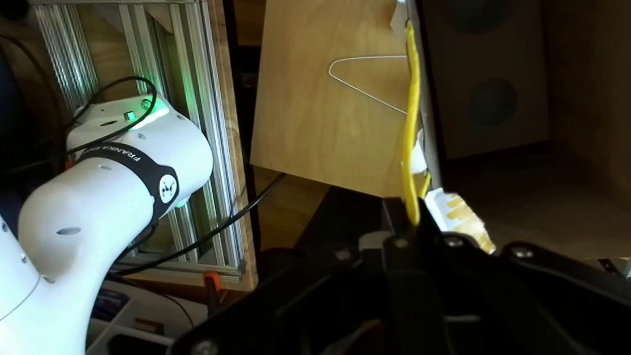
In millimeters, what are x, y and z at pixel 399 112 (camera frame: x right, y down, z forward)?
(135, -104, 661)

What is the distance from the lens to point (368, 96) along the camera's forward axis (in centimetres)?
65.8

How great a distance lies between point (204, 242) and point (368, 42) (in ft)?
1.406

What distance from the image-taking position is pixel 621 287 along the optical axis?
10.2 cm

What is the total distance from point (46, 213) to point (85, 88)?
0.272m

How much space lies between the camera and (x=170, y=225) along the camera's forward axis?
28.93 inches

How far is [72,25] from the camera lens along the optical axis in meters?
0.610

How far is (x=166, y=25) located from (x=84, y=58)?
0.494ft

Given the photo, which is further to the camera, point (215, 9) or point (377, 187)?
point (377, 187)

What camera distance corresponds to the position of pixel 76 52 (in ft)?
2.046

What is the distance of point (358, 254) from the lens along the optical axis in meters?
0.122

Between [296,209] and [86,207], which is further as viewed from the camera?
[296,209]

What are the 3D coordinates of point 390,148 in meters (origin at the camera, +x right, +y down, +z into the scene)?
(0.126, -0.048, 0.691)

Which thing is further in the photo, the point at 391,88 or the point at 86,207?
the point at 391,88

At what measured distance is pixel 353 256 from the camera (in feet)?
0.392

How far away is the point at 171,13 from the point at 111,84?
0.500 ft

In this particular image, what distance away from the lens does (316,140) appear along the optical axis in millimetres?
713
